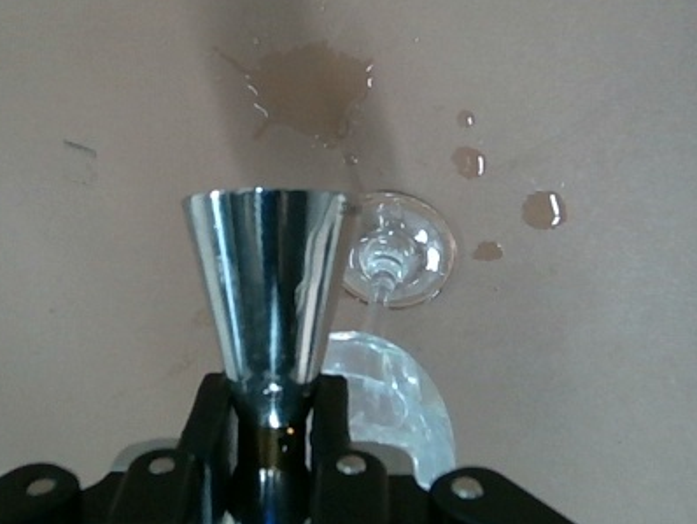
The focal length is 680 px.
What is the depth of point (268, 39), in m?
0.324
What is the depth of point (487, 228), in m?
0.341
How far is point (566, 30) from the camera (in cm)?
29.4
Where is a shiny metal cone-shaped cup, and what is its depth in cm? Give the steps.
Position in the image: (272, 246)
Opposite edges: (258, 425), (271, 189)
Apparent size = √((271 - 258)² + (425 - 189)²) = 236 px
Actual size ≈ 4.9 cm
Depth = focal length × actual size / apparent size = 680 × 4.9 / 236 = 14.1 cm
